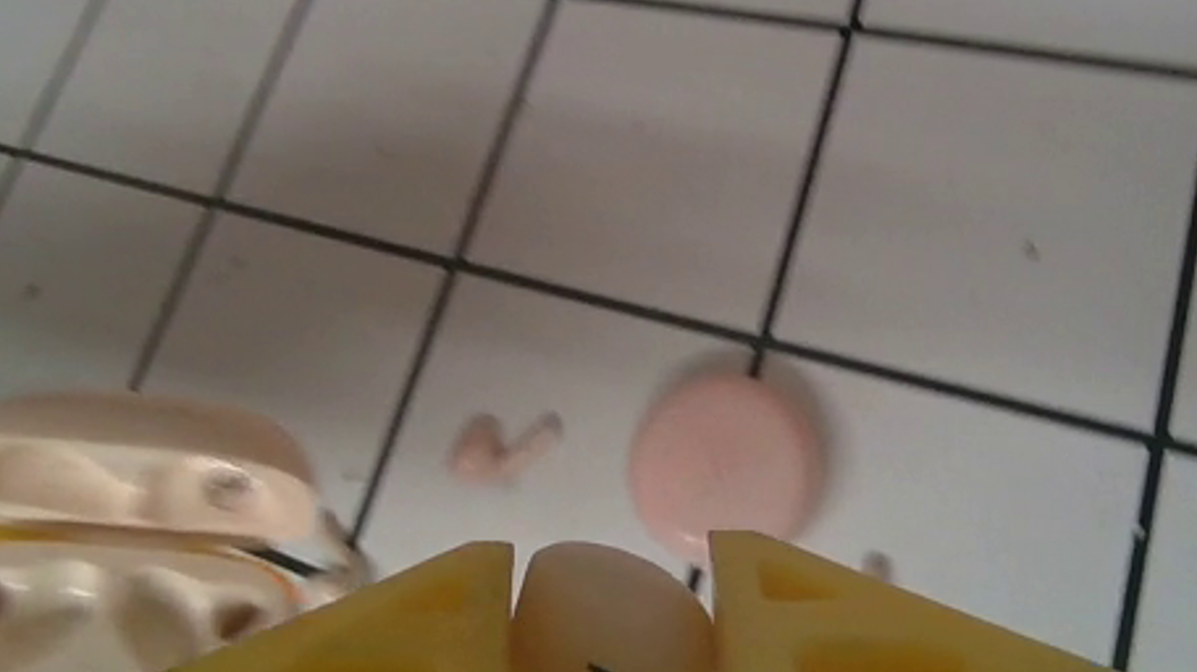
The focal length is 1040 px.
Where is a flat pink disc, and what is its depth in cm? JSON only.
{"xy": [725, 458], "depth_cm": 26.1}
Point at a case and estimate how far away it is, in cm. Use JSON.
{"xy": [90, 573], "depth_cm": 14.1}
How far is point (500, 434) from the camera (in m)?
0.300
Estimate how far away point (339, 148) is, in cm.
35.6
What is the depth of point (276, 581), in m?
0.151
